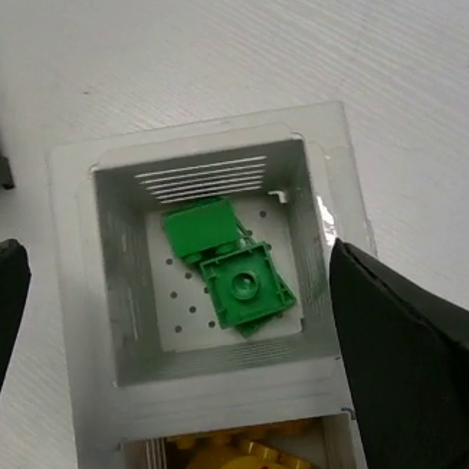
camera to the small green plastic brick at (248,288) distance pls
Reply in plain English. From the viewpoint of this photo, the small green plastic brick at (248,288) is 26.2 cm away.
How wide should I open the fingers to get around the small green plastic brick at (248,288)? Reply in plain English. The real-world width of the small green plastic brick at (248,288) is close to 3.3 cm.
